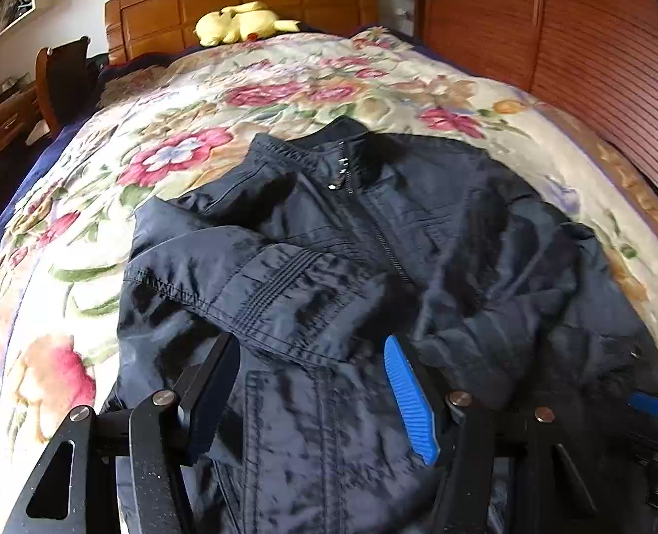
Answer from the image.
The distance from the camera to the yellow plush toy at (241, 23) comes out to 931 mm.
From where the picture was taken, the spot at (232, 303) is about 211 mm away.
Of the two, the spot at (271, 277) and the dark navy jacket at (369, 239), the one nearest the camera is the spot at (271, 277).
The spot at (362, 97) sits 552 mm from the camera.
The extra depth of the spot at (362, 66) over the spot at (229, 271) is 543 mm.
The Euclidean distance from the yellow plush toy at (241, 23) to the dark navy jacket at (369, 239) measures 1253 mm.
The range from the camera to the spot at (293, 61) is 871 mm.
